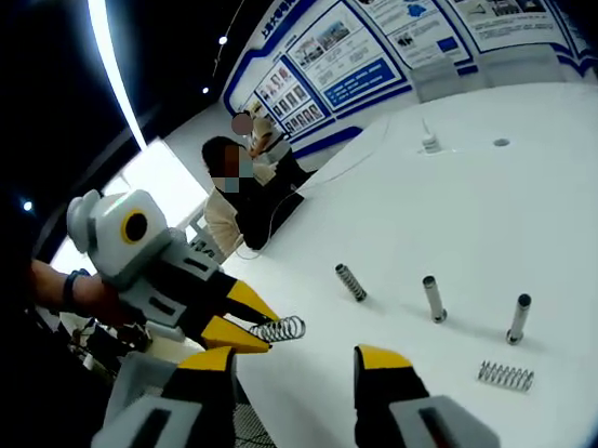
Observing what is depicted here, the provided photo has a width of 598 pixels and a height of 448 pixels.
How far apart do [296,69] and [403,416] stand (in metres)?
3.21

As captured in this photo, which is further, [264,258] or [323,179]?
[323,179]

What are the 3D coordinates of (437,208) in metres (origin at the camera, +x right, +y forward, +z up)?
(0.210, 0.301, 0.028)

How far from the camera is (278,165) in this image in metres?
2.29

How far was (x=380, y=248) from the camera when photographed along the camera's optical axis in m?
0.32

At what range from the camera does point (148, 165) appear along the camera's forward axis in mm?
3613

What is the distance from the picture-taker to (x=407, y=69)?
1.62 m

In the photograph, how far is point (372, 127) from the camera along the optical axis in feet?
3.31

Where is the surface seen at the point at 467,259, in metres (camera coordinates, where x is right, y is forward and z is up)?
(0.190, 0.202, -0.035)

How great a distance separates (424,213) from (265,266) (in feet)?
1.16

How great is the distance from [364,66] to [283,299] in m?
2.46

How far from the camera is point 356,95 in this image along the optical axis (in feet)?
7.47

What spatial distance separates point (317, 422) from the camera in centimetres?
15.7

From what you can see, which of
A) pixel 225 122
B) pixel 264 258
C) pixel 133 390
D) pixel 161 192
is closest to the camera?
pixel 133 390

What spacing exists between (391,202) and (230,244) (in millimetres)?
790

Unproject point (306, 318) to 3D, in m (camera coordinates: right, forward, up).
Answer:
(0.011, 0.295, -0.130)

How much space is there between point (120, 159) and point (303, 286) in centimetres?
479.0

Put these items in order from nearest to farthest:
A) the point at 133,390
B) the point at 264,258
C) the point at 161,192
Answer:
1. the point at 133,390
2. the point at 264,258
3. the point at 161,192

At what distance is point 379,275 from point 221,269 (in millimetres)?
197

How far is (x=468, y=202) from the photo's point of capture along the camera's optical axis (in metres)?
0.26

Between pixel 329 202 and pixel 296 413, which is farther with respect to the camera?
pixel 329 202

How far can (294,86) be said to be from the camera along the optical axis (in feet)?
9.03

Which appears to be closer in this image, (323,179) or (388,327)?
(388,327)
